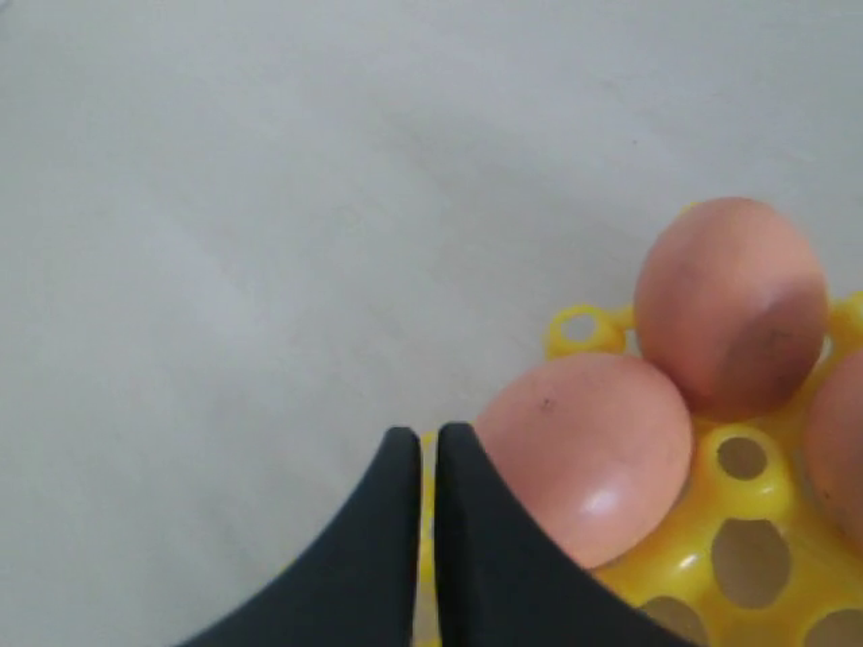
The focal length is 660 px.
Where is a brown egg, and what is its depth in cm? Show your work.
Location: (587, 453)
Endpoints: (536, 367), (659, 521)
Span in pixels = √((659 - 536)² + (521 - 367)²) = 197 px
True span ≈ 3.8 cm
Distance from the camera = focal length · true span / span in pixels = 660 · 3.8 / 197 = 12.7 cm
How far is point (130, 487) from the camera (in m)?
0.245
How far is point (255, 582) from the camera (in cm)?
21.0
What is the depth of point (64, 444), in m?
0.266
